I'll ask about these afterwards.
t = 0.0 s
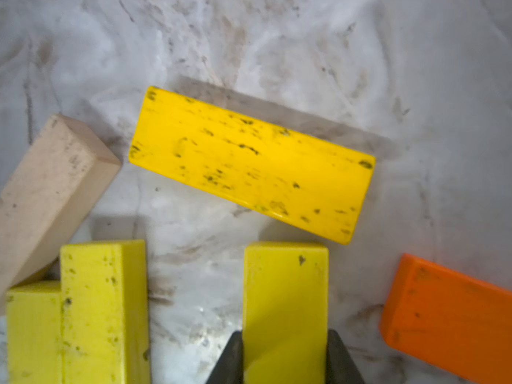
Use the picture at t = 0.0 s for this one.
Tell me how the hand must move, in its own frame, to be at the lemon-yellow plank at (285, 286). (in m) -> left 0.001 meters, up 0.029 meters, back 0.001 meters
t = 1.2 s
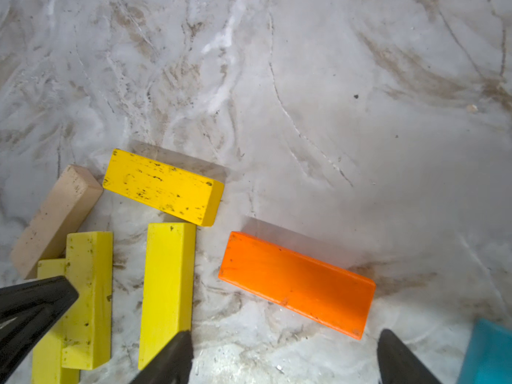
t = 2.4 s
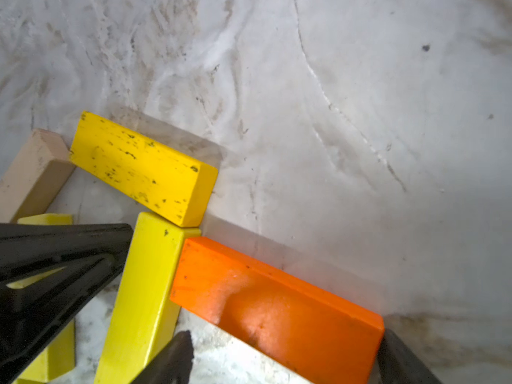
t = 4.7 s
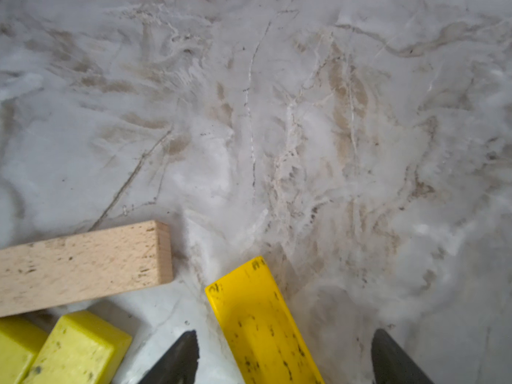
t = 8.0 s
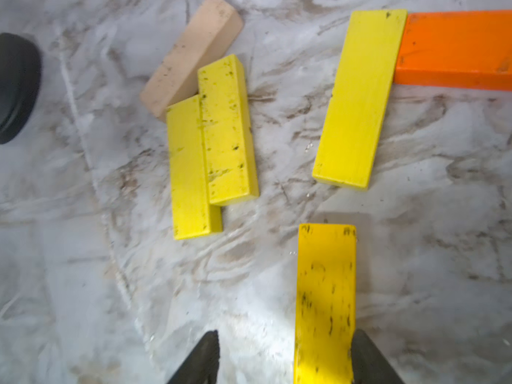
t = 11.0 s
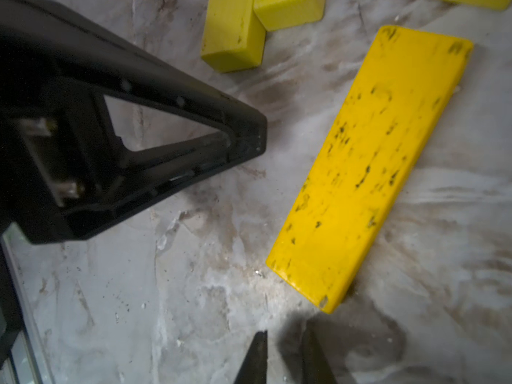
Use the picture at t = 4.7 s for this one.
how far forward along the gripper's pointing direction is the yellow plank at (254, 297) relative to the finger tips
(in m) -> 0.020 meters
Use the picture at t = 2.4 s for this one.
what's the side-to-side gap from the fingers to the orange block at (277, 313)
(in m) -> left 0.004 meters
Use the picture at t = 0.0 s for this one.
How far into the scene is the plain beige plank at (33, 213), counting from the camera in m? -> 0.107 meters
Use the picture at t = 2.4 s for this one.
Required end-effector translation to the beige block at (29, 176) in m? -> left 0.162 meters, up 0.033 meters, forward 0.082 meters
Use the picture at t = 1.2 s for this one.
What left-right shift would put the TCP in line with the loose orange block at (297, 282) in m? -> right 0.006 meters
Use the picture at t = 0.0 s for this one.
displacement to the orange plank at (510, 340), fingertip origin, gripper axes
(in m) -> right 0.069 meters, up 0.019 meters, back 0.011 meters
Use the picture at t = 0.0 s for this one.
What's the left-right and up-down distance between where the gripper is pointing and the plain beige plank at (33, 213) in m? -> left 0.110 meters, up 0.036 meters
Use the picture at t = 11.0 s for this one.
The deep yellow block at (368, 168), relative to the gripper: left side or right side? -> right
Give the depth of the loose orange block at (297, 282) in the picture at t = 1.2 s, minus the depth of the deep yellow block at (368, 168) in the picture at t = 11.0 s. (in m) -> 0.061 meters
